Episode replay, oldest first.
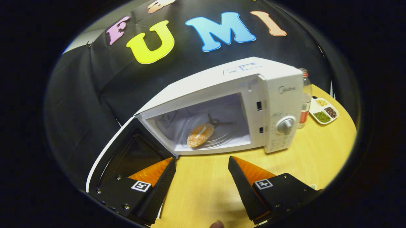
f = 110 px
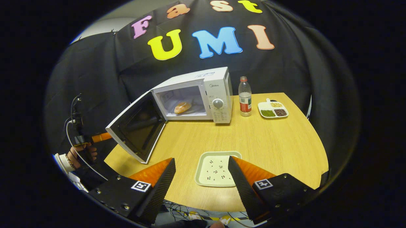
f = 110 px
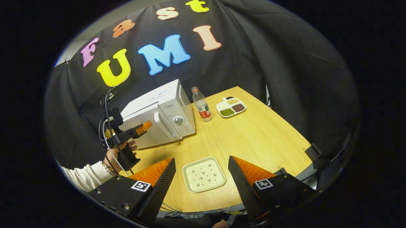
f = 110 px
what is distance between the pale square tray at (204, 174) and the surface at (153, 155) I get 310 mm.
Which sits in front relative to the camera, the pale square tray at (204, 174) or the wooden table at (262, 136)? The pale square tray is nearer the lens.
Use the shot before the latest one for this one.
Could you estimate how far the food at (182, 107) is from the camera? Depth: 606 mm.
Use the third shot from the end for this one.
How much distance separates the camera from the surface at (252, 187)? The surface at (252, 187) sits about 66 mm away.
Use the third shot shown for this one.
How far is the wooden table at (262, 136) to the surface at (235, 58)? Straight line: 682 mm.
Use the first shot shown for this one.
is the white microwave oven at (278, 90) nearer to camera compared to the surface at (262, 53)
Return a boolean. True
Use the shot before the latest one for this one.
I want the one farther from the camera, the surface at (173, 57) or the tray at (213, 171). I think the surface at (173, 57).
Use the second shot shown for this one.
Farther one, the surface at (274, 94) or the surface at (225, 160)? That would be the surface at (274, 94).
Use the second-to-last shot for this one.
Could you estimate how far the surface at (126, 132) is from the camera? Approximately 314 mm.
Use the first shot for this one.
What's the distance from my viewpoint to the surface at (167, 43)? Roughly 424 mm.
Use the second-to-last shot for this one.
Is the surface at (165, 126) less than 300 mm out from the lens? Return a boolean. False
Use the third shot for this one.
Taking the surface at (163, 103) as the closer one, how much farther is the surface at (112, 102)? Something like 256 mm.
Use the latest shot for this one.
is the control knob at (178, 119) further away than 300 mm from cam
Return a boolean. True
